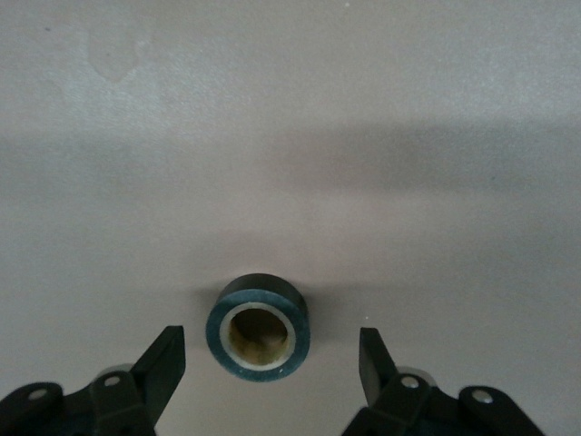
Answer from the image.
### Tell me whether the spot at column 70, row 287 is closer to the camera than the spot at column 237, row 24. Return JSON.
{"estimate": false}

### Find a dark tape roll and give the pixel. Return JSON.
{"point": [258, 328]}

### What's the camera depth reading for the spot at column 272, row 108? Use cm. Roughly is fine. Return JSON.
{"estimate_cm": 16}

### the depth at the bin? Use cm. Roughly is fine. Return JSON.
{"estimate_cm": null}

